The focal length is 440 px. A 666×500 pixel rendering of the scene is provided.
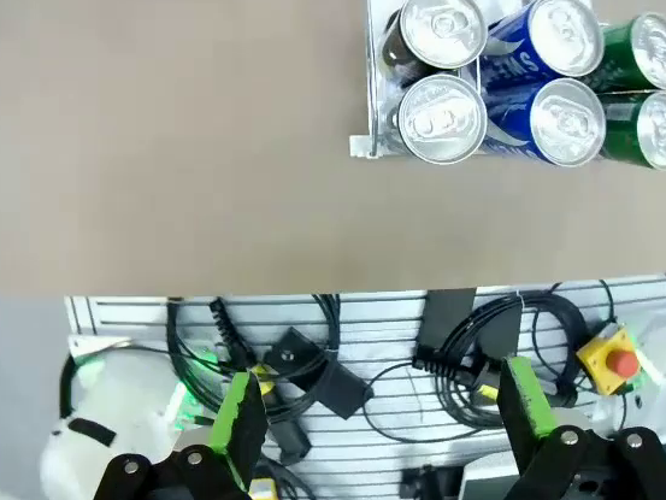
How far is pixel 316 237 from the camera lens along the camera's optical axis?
0.38 m

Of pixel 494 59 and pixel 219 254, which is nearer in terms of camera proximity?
pixel 494 59

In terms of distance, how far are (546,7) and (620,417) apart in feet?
2.16

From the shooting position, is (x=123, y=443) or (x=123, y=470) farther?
(x=123, y=443)

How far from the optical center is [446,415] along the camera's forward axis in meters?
0.60

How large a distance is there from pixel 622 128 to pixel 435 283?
216 mm

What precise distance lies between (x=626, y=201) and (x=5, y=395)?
2.25 metres

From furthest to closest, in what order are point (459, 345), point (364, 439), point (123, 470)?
point (364, 439), point (459, 345), point (123, 470)

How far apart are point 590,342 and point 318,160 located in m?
0.46

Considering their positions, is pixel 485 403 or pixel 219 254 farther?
pixel 485 403

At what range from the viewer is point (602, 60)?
0.792ft

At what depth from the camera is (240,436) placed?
116mm

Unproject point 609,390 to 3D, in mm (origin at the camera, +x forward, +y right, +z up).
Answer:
(500, 385, -196)

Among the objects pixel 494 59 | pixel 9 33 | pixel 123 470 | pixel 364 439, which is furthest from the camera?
pixel 364 439

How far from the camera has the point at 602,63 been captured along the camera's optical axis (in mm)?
242

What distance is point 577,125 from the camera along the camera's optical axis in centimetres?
21.7

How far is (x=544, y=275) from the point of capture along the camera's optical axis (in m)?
0.39

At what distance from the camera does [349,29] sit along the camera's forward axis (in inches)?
13.14

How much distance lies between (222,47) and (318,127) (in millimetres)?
110

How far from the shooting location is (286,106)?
352mm

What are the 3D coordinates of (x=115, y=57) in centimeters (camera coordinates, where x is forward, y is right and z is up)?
(33.8, -20.0, 17.6)

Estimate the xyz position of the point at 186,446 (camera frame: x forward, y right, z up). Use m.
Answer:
(0.102, -0.039, -0.051)

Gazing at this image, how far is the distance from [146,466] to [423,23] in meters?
0.24
